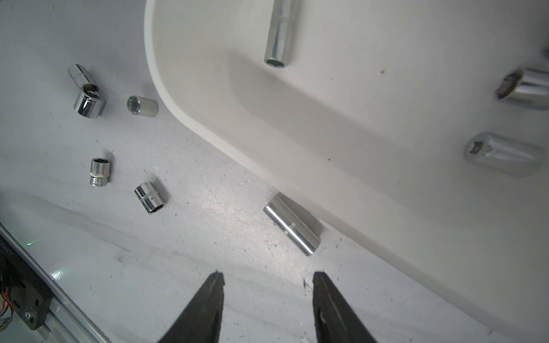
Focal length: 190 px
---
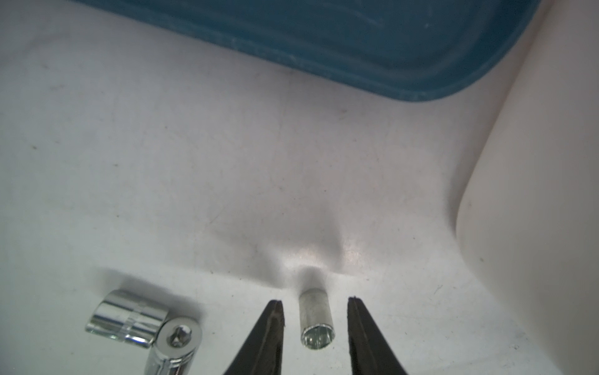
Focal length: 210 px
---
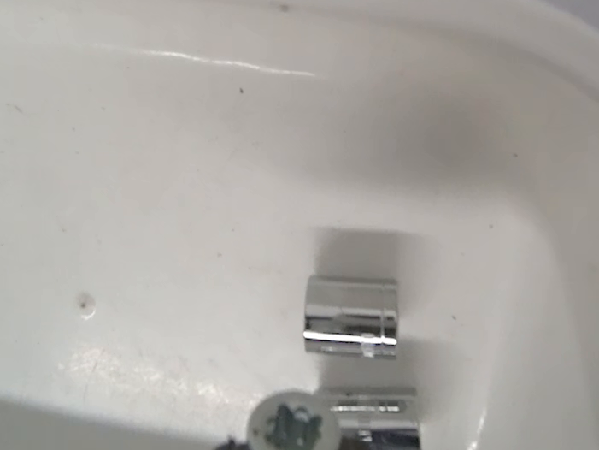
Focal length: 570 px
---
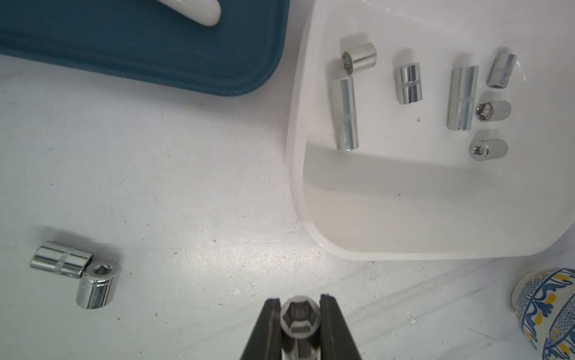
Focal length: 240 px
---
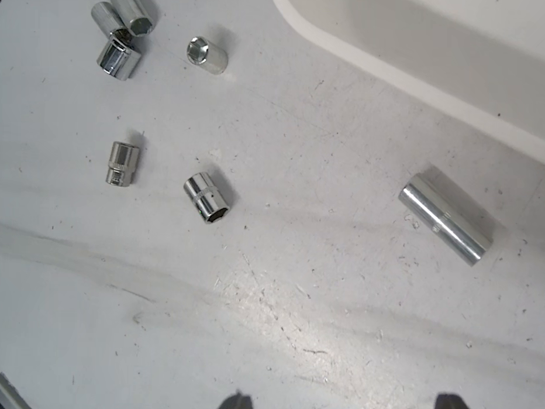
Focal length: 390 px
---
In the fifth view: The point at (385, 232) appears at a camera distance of 0.205 m.
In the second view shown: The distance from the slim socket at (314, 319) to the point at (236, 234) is 0.050 m.
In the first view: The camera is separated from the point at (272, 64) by 0.147 m.
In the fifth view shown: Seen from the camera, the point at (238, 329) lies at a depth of 0.247 m.
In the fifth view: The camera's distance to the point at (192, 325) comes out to 0.263 m.
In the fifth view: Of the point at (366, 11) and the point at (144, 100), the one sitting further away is the point at (144, 100).
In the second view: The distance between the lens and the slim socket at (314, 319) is 0.096 m.
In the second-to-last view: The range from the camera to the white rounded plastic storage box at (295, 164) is 0.114 m.
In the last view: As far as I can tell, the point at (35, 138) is 0.331 m from the camera.
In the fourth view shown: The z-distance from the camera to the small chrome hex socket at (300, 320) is 0.080 m.
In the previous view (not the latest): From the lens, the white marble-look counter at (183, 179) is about 0.163 m away.
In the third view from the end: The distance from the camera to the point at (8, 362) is 0.165 m.
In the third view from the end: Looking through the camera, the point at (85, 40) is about 0.132 m away.
